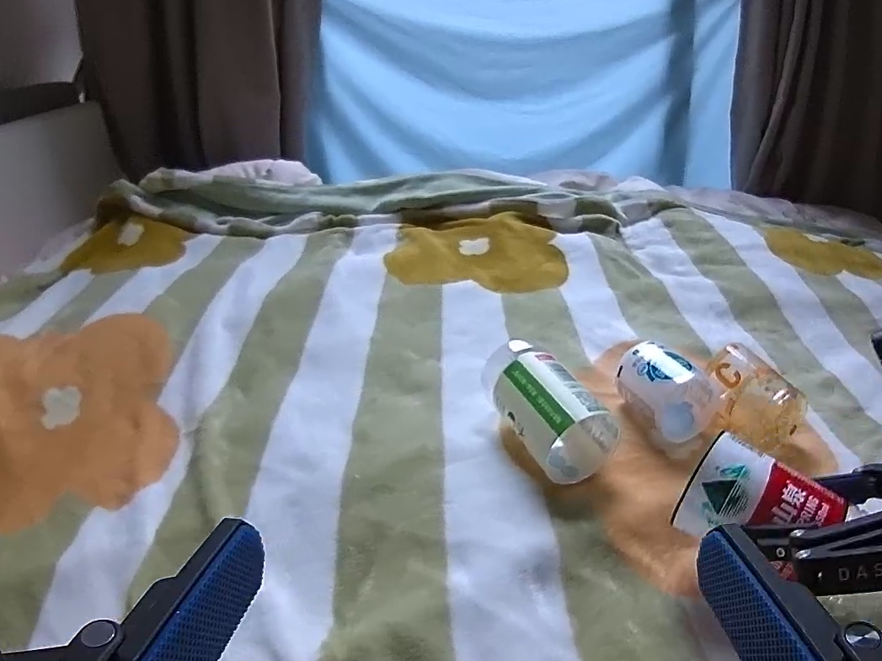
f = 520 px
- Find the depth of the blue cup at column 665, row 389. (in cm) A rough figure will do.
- Approx. 38 centimeters
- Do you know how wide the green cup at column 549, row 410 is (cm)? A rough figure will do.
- Approx. 6 centimeters
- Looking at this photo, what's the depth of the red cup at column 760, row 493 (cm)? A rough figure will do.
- Approx. 24 centimeters
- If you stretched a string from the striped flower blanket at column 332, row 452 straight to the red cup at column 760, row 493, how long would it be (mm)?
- Approx. 293 millimeters
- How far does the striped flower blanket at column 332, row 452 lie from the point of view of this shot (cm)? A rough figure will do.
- Approx. 38 centimeters
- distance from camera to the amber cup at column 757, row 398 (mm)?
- Approx. 367 millimeters
